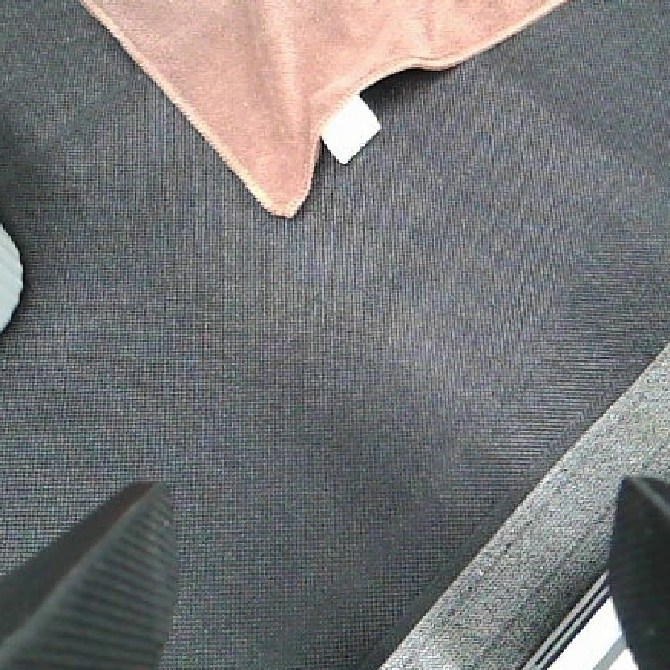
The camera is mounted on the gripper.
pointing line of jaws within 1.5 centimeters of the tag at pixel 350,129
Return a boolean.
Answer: false
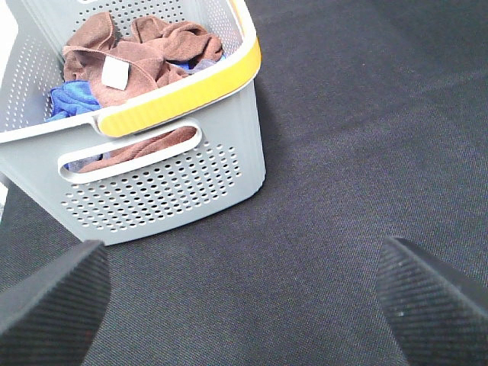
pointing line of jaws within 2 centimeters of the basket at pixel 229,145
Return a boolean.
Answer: false
